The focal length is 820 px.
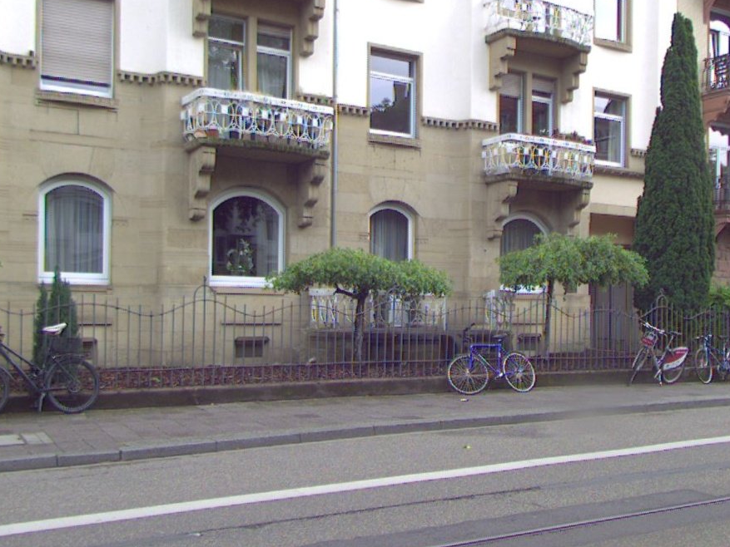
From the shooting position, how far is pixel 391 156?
19979 mm

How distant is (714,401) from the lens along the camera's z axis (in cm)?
1319

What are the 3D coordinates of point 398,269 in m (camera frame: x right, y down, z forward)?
(0.58, -0.06, 14.37)

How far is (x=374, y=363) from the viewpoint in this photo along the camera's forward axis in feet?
48.4

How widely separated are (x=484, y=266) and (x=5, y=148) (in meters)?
11.4

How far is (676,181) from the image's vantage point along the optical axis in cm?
1697

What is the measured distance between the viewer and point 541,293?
1782 centimetres

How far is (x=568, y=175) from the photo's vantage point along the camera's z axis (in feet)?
68.8

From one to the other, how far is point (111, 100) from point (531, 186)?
10847mm

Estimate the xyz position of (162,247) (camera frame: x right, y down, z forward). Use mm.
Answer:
(-4103, -502, 16710)

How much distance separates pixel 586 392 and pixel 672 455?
4846 millimetres

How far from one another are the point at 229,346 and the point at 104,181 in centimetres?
407

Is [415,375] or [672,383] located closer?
[415,375]

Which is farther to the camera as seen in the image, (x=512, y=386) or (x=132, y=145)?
(x=132, y=145)

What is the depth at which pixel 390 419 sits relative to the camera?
32.4 ft

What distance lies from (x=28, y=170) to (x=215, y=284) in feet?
13.7

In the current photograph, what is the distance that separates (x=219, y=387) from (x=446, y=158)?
11.3 metres

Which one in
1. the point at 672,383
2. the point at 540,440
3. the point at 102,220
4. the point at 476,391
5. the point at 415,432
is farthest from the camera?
the point at 102,220

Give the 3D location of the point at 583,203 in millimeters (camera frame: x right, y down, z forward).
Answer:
(6098, -1874, 22830)

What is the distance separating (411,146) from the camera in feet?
66.7

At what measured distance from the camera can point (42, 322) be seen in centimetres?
1157

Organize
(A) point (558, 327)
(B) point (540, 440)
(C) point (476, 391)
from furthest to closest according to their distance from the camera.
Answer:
(A) point (558, 327), (C) point (476, 391), (B) point (540, 440)

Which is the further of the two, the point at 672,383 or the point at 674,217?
the point at 674,217
